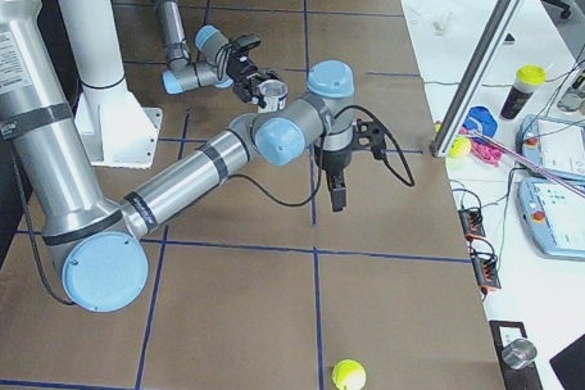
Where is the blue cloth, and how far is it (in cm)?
(477, 118), 167.3 cm
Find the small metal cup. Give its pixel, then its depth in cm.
(518, 353), 108.1 cm
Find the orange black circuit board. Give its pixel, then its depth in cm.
(488, 276), 127.6 cm
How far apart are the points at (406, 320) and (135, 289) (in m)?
0.719
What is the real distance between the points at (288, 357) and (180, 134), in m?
0.805
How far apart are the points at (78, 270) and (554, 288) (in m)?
1.278
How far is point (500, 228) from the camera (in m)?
1.401
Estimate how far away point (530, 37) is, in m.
2.009
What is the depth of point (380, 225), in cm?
128.7
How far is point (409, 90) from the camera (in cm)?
163.1
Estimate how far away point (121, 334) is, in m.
1.098
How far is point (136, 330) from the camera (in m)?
1.104
